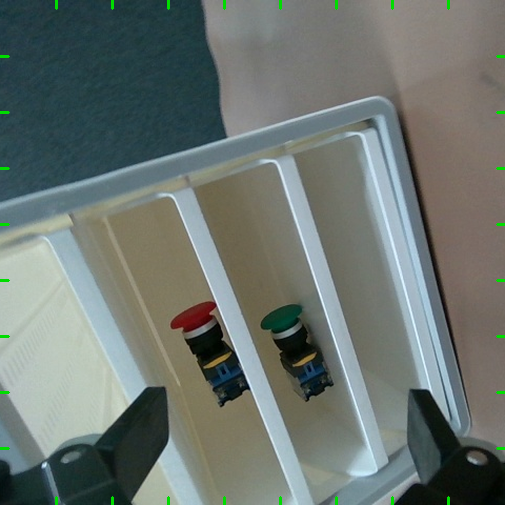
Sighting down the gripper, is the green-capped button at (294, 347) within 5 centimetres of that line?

Yep

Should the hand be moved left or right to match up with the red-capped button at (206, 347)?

My answer: left.

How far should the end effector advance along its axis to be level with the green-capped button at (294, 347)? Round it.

Around 18 centimetres forward.

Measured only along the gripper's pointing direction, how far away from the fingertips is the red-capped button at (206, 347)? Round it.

Approximately 14 centimetres.

